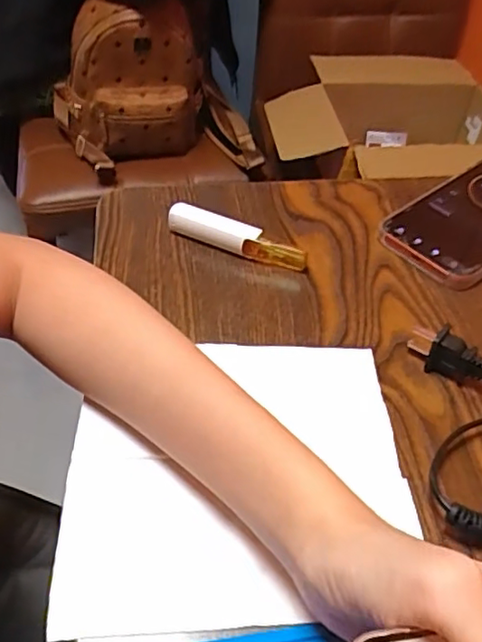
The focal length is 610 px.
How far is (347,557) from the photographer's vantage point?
21.4cm

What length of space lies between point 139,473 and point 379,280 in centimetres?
21.5

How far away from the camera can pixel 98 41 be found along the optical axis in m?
0.915

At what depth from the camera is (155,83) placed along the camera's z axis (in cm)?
96.9

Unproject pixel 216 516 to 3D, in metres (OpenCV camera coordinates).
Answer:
(-0.012, 0.096, 0.304)

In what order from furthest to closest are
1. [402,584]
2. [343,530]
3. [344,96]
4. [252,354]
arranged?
[344,96] → [252,354] → [343,530] → [402,584]

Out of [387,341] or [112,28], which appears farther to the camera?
[112,28]

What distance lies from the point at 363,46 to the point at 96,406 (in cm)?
111.9

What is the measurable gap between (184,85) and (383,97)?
13.90 inches

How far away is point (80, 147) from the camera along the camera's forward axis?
1.072 m

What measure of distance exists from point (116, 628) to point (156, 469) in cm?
7.6

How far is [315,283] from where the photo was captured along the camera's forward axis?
0.422 metres

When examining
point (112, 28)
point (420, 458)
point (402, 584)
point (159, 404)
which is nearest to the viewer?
point (402, 584)

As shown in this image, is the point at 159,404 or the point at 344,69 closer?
the point at 159,404

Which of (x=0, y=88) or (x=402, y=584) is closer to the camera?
(x=402, y=584)

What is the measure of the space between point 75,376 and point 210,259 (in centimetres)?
15.1

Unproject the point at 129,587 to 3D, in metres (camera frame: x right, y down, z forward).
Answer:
(-0.051, 0.121, 0.281)

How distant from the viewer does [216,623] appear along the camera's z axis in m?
0.272

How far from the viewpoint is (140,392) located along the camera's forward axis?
302 mm

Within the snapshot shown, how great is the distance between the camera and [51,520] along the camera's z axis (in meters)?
0.511

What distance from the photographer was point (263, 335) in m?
0.388

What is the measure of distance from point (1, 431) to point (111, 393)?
3.791 ft

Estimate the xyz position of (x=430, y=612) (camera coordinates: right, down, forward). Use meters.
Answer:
(0.056, 0.086, 0.185)
